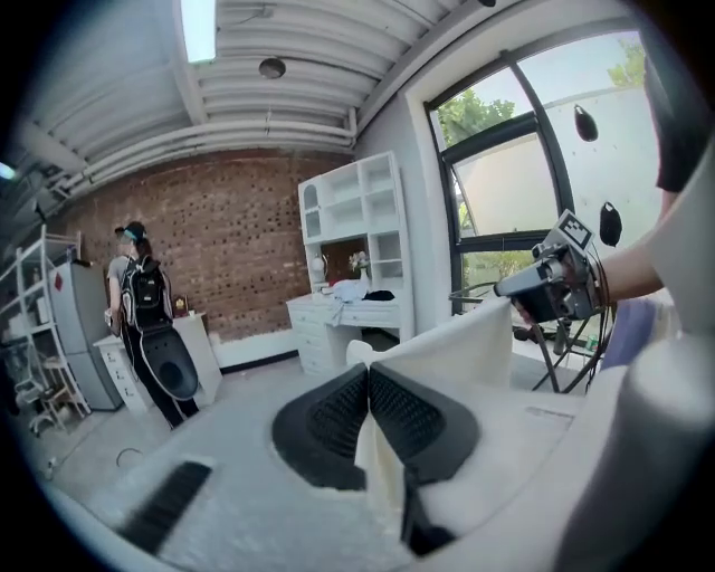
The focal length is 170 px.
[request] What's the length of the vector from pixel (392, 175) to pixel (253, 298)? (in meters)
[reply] Approximately 1.85 metres
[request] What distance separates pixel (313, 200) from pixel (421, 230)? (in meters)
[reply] Approximately 1.10 metres
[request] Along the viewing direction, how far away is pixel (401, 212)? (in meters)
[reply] Approximately 1.32 metres
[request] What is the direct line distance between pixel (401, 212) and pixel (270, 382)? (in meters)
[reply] Approximately 1.99 metres
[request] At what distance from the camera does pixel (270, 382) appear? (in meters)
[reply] Approximately 1.40 metres
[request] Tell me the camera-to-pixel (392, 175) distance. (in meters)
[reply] Approximately 1.23 metres
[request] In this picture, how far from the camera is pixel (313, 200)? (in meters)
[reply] Approximately 1.58 metres
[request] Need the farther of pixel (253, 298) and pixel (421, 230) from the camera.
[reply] Pixel (253, 298)
